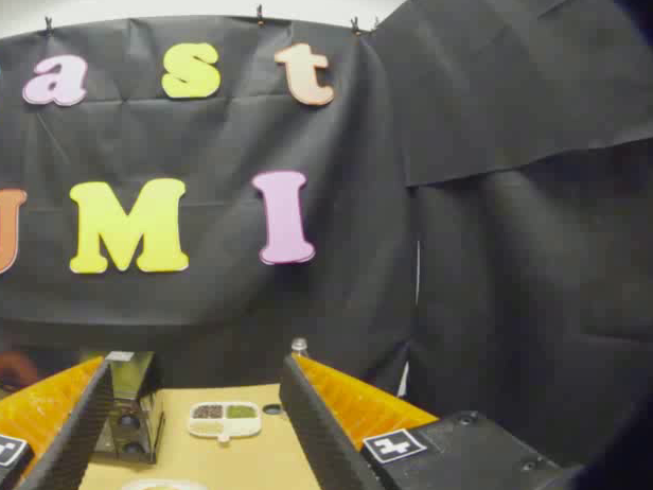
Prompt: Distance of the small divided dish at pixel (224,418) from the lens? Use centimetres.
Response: 64.5 cm

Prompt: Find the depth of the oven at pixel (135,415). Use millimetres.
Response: 413 mm

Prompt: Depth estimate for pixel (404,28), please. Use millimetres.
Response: 1023 mm

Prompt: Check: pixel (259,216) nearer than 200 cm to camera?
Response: yes

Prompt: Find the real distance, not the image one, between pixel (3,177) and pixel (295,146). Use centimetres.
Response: 96.2 cm

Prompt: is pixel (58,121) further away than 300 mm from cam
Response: yes

